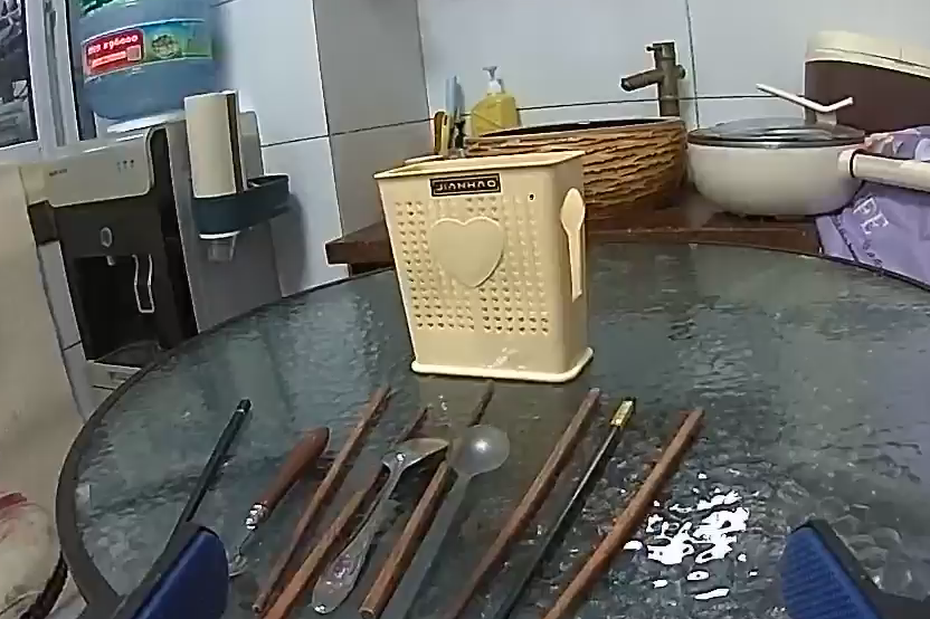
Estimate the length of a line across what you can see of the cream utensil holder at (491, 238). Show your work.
True span ≈ 16.1 cm
Edges: (478, 158), (491, 377)
Span in pixels = √((491 - 478)² + (377 - 158)²) = 219 px
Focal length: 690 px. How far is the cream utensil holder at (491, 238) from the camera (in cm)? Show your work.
Distance from the camera = focal length × true span / span in pixels = 690 × 16.1 / 219 = 50.7 cm
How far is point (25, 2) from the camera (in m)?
1.010
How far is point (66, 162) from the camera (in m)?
1.026
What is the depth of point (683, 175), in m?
1.141
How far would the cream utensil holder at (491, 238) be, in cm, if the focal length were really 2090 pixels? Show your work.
Distance from the camera = focal length × true span / span in pixels = 2090 × 16.1 / 219 = 153.6 cm
